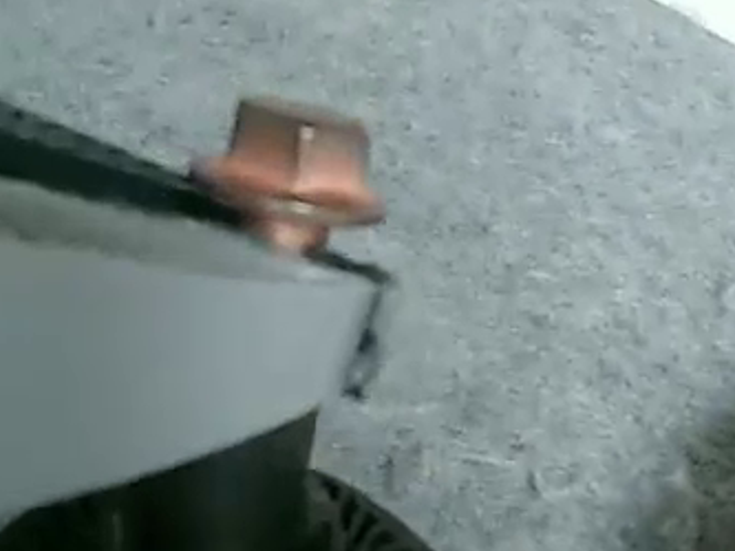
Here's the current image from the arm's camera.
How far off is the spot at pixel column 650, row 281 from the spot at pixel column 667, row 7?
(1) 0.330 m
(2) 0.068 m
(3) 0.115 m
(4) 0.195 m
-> (4)
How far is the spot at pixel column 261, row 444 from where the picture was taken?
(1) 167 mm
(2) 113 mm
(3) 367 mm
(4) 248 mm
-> (2)
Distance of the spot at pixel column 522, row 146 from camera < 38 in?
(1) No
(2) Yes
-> (2)
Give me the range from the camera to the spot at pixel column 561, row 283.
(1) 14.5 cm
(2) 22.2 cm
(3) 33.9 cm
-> (3)
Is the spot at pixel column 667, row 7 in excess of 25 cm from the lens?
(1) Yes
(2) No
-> (1)
